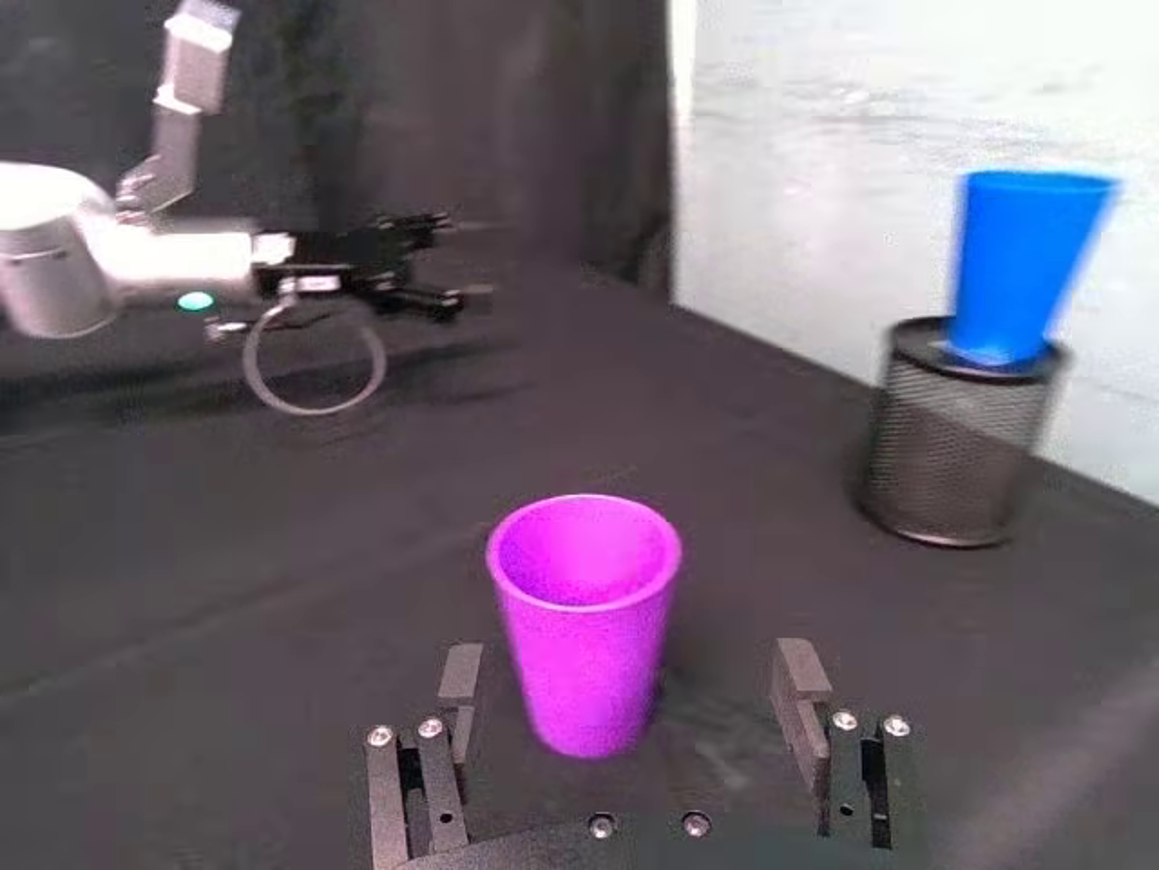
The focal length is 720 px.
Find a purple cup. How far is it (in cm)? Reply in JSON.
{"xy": [584, 622], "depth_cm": 21.2}
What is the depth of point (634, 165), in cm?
104.4
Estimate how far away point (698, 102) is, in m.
1.027
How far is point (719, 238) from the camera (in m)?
1.061
